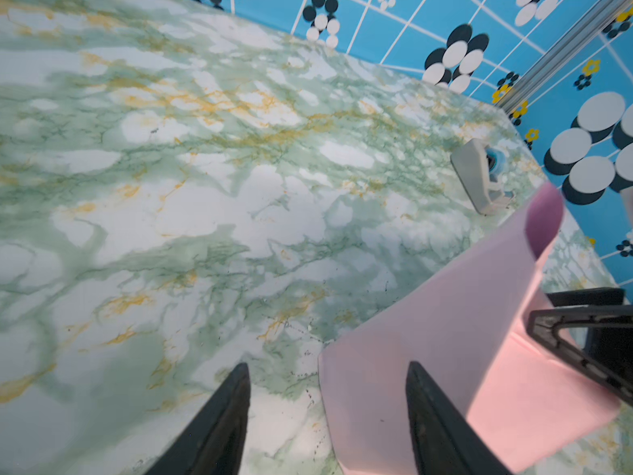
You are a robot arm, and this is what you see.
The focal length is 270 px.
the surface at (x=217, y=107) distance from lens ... 31.8 centimeters
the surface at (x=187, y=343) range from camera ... 21.1 centimeters
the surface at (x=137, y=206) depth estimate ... 23.8 centimeters
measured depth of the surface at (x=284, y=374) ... 22.7 centimeters
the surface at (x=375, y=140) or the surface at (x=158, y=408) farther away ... the surface at (x=375, y=140)
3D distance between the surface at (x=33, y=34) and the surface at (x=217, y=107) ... 17.5 centimeters
